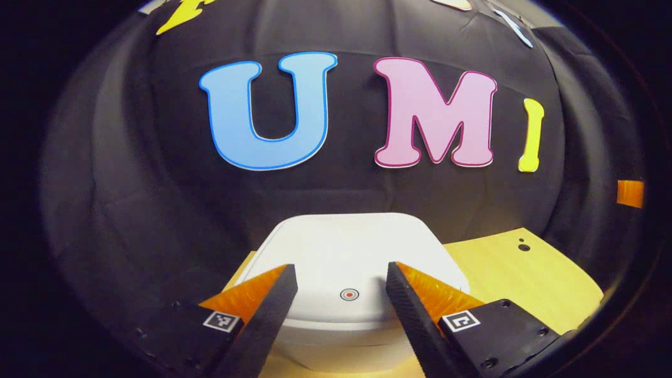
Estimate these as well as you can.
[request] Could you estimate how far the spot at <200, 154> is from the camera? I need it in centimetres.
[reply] 43.5 cm.
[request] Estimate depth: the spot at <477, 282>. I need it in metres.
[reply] Looks like 0.414 m.
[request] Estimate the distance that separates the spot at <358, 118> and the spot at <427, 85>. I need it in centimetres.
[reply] Best guess: 20.3 cm.
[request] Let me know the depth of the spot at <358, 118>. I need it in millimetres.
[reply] Around 437 mm.
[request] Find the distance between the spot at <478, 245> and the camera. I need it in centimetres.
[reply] Its depth is about 58.3 cm.
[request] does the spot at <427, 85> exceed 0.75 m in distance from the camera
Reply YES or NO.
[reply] NO
